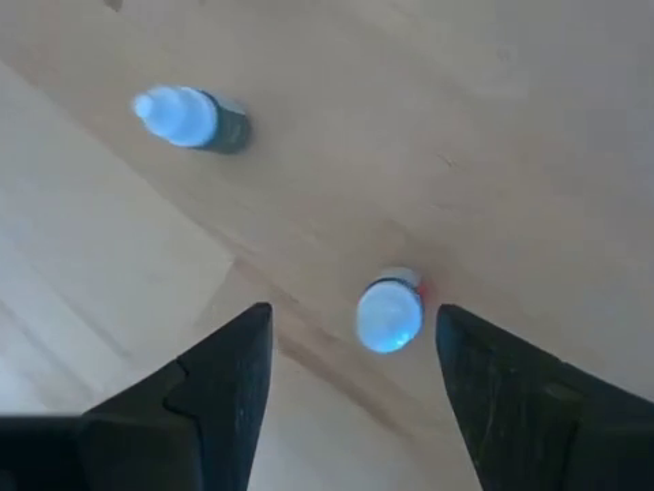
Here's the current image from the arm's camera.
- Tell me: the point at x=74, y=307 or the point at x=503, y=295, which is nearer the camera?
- The point at x=503, y=295.
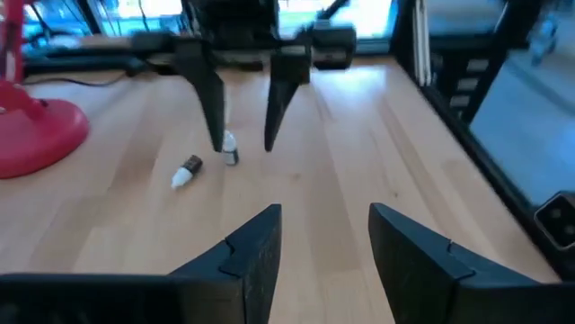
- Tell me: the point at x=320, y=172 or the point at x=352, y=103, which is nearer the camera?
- The point at x=320, y=172.
